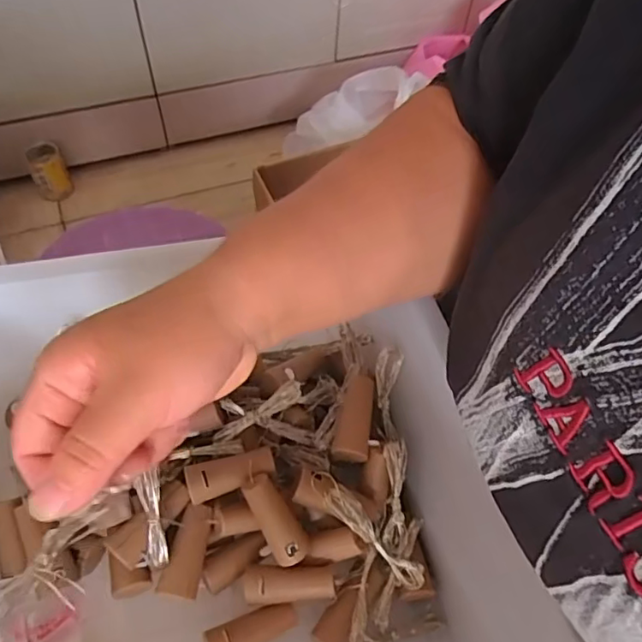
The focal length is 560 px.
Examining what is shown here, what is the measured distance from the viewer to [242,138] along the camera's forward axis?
4.168ft

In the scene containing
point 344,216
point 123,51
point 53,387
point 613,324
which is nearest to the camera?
point 613,324

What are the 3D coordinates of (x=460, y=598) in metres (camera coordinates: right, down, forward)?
(0.081, 0.161, 0.324)

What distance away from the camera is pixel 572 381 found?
0.202 m

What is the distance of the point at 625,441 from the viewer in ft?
0.610

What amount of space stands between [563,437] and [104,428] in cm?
16.8

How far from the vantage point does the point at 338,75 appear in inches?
49.21

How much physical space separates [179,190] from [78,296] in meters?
0.899

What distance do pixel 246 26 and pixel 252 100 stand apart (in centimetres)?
15.8

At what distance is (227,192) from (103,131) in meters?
0.276

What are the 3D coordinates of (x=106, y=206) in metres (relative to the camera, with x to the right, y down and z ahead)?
(-0.439, -0.234, 1.144)

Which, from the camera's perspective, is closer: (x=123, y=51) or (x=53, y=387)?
(x=53, y=387)

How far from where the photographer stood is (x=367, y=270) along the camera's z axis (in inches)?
10.89

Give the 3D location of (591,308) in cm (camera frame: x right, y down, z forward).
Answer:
(9.7, -0.4, 20.0)

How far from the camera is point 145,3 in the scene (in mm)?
1014

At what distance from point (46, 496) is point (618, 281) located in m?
0.220

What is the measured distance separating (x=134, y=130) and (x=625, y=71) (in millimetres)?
1160

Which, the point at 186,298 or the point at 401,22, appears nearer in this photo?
the point at 186,298

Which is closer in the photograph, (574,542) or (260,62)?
(574,542)

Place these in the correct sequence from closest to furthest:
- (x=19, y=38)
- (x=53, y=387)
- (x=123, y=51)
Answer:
(x=53, y=387) → (x=19, y=38) → (x=123, y=51)

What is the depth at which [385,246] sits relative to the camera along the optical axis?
0.916 feet

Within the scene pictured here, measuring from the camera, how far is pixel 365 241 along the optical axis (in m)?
0.272

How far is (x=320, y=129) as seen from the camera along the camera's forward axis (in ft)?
3.743
